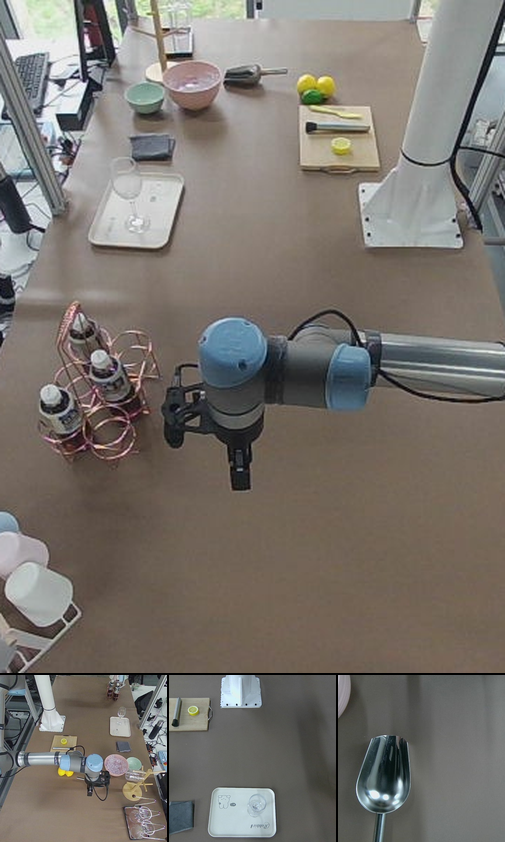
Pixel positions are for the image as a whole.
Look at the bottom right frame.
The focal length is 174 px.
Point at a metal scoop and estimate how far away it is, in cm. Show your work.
Location: (384, 774)
Edge pixels: (383, 735), (383, 836)
Apparent size = 836 − 735 = 101 px
True size ≈ 19.0 cm
Depth = focal length × true size / apparent size = 174 × 19.0 / 101 = 32.7 cm
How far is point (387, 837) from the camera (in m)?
0.363
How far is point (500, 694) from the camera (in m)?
0.346
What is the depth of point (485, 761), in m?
0.353
